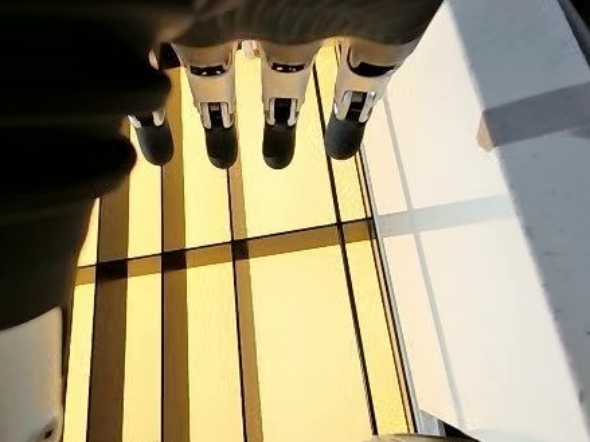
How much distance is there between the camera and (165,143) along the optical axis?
6.29 inches

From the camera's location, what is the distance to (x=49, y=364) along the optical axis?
0.06 meters

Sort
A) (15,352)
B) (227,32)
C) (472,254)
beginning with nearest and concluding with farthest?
(15,352) < (227,32) < (472,254)

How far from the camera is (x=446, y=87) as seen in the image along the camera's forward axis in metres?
0.26

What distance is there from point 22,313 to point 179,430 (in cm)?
83.8

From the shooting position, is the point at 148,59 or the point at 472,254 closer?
the point at 148,59

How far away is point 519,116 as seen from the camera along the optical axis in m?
0.20

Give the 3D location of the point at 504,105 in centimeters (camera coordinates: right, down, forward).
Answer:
(8.6, -4.7, 20.5)

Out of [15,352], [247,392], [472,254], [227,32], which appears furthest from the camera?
[247,392]

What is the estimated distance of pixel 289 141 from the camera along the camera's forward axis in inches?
7.05

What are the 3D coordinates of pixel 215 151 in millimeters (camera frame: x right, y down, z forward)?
(-33, -29, 177)

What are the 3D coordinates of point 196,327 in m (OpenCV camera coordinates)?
(-0.199, 0.217, 0.834)

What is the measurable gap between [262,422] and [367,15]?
0.80 meters

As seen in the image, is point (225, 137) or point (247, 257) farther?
point (247, 257)

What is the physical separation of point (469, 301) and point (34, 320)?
0.26 metres

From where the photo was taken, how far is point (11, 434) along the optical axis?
0.196 ft

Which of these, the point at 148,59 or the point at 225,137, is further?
the point at 225,137

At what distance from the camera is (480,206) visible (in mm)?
227

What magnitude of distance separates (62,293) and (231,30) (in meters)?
0.07

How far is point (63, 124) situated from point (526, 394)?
0.731ft

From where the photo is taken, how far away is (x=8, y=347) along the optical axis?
0.05 meters

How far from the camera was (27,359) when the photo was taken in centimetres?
5.7
